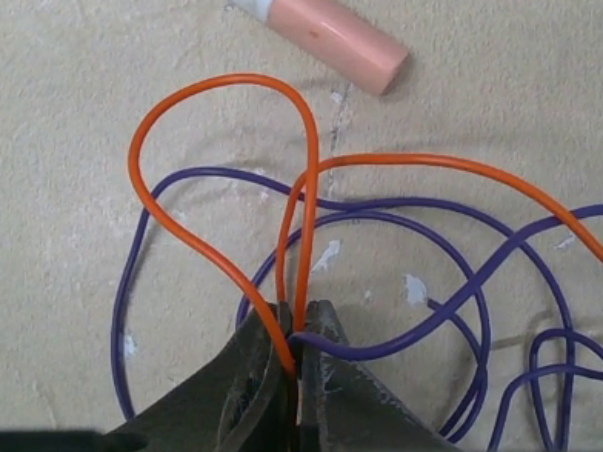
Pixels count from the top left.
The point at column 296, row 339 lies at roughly 5in from the camera.
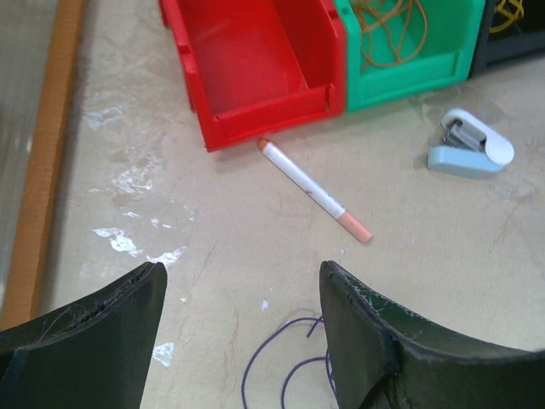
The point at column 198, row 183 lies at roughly 12in from the camera.
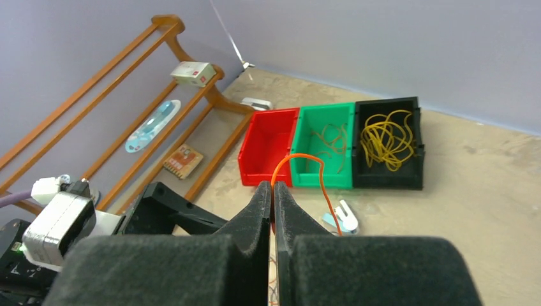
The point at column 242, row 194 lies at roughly 25in from the camera.
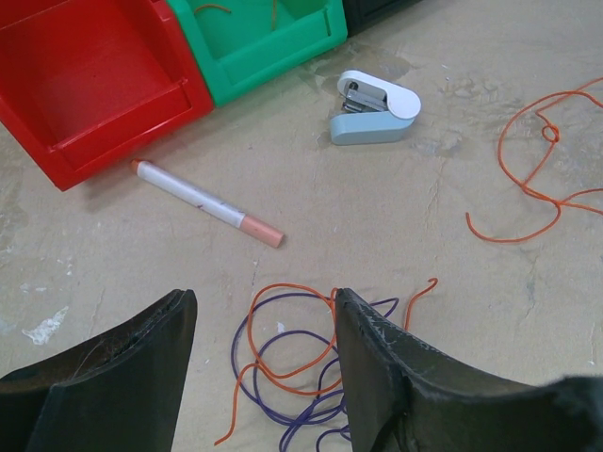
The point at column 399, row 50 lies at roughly 14in from the camera.
